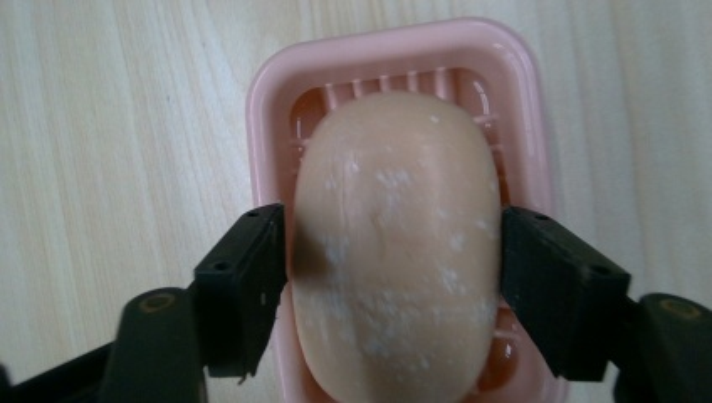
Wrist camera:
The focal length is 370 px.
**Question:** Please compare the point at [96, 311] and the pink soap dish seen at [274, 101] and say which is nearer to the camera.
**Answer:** the pink soap dish seen at [274, 101]

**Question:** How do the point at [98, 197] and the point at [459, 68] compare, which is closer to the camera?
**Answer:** the point at [459, 68]

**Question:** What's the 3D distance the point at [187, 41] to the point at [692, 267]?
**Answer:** 0.203 m

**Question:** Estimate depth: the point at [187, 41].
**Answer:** 0.143 m

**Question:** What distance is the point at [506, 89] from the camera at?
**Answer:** 0.102 m

